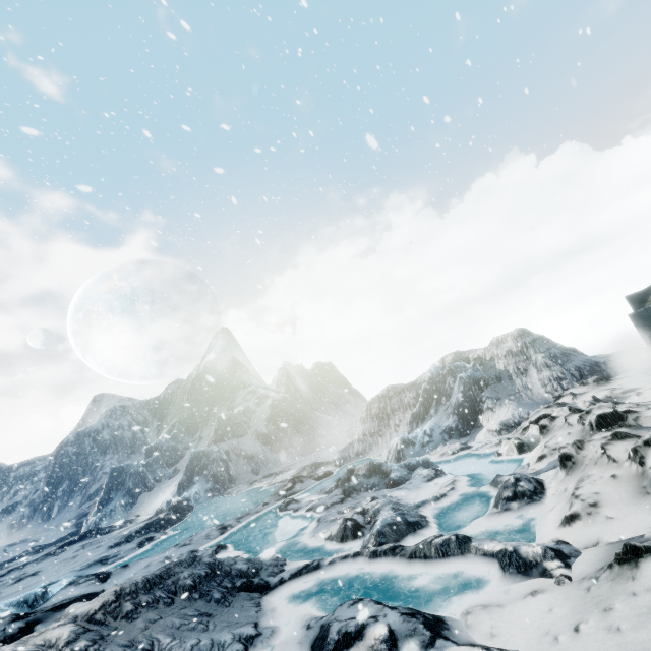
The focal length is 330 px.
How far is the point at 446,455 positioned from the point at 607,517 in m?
11.9

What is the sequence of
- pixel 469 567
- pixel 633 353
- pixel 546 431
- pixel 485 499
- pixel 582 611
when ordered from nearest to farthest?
pixel 582 611
pixel 469 567
pixel 485 499
pixel 546 431
pixel 633 353

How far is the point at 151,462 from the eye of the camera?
50.7 metres

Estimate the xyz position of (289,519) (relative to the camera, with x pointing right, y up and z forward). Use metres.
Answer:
(-1.81, -9.70, 16.30)

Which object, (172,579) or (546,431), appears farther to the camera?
(546,431)

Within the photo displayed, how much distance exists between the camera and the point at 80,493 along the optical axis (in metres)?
73.1

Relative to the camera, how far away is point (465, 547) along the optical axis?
7117mm

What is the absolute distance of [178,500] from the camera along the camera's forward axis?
33312mm

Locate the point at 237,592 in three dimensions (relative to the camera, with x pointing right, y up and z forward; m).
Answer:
(-2.25, -6.83, 8.33)

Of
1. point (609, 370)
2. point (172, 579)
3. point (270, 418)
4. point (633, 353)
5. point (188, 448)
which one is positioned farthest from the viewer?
point (188, 448)

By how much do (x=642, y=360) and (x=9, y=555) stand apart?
79622mm

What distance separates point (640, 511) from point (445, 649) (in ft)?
13.9

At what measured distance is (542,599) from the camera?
15.8 ft

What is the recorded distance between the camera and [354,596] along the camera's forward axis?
7.50 m

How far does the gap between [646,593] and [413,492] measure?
9872 mm

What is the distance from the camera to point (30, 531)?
2704 inches

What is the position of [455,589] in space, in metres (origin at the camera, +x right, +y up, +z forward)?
(2.57, -5.23, 6.45)

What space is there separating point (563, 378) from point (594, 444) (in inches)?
522

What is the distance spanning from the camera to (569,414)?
12094 millimetres

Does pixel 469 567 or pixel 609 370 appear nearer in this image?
pixel 469 567

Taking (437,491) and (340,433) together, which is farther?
(340,433)

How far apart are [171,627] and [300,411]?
156ft

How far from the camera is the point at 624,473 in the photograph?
6.70 meters
